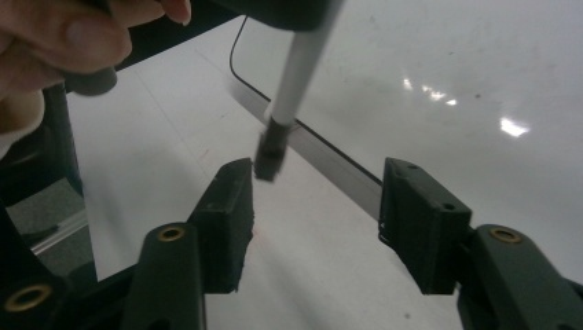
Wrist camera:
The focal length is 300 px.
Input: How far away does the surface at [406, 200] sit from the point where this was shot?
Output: 9 cm
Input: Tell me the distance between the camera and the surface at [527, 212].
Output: 14 cm
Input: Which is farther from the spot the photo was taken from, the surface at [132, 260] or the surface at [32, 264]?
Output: the surface at [32, 264]
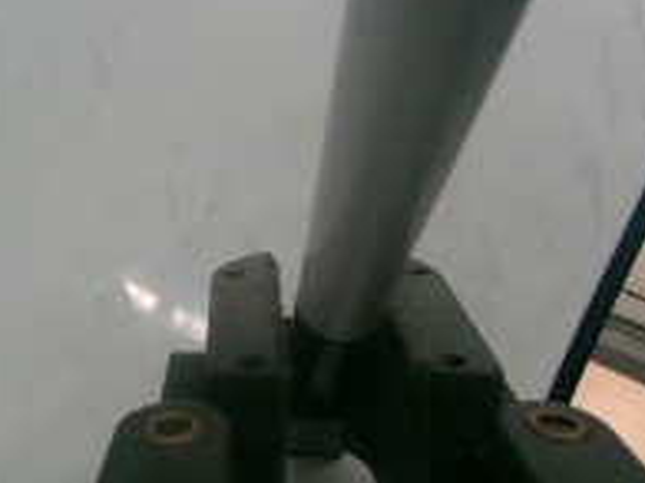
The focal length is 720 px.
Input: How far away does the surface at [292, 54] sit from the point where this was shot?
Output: 15 cm
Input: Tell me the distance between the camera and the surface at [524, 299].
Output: 12 cm
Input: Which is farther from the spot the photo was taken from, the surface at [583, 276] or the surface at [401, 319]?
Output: the surface at [583, 276]
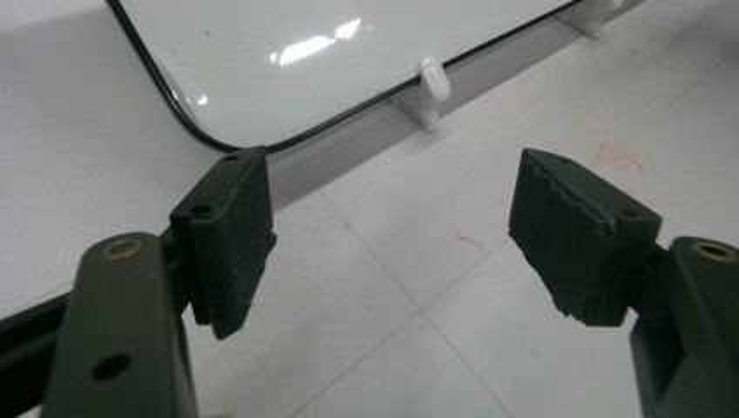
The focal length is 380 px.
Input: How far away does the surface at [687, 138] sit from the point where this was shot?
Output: 23 cm
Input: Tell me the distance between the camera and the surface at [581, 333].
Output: 16 cm
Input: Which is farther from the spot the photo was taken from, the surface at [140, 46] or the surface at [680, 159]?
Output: the surface at [680, 159]
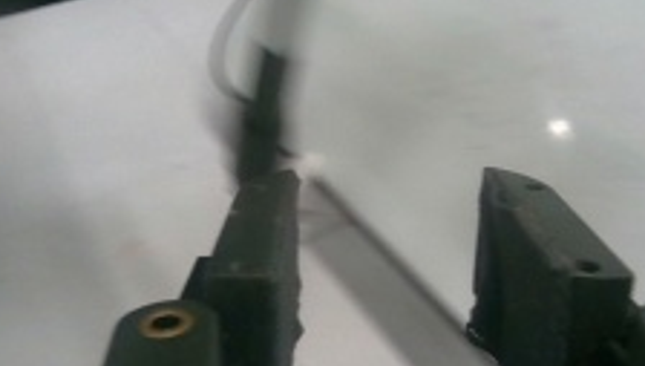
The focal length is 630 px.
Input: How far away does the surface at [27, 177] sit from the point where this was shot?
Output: 31 cm
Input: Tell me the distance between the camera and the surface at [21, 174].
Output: 32 cm
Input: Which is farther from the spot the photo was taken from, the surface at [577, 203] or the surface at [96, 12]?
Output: the surface at [96, 12]
